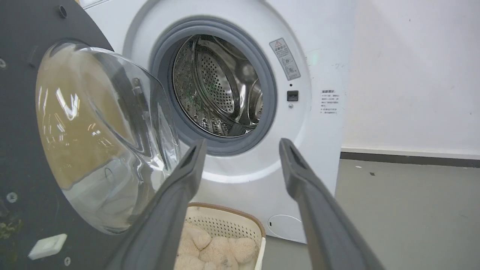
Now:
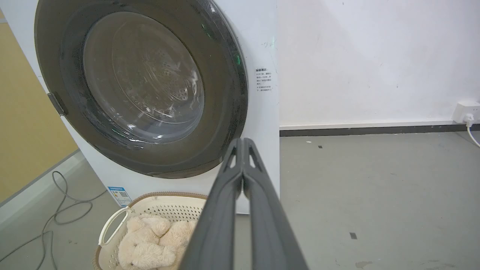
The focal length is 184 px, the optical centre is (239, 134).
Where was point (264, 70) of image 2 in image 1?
[332, 92]
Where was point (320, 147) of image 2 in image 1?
[372, 174]
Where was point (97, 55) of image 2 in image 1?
[164, 69]
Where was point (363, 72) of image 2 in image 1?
[429, 95]
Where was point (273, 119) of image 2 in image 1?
[335, 142]
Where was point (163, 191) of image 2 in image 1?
[205, 202]
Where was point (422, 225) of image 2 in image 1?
out of view
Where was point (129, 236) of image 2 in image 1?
hidden
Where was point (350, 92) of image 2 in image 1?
[411, 115]
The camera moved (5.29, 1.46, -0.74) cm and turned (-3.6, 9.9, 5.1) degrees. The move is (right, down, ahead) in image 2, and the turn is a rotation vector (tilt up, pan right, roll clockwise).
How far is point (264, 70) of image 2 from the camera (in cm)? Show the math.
Match in image 1: (332, 92)
Lens distortion: small
Corrected for the turn = (332, 92) rotated by (3.6, -9.9, -5.1) degrees = (292, 76)
Disparity in x = 292 - 264 = 28 px
Pixels from centre = 292 - 239 = 53 px
Depth = (focal length × move right - pixels from centre × move ahead) / disparity = (184 × 5.29 - 53 × (-0.74)) / 28 = (973.36 - (-39.22)) / 28 = 1012.58 / 28 = 36.2 cm
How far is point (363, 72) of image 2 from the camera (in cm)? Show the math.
Match in image 1: (429, 95)
Lens distortion: too large to triangulate
Depth ≈ 81.6 cm
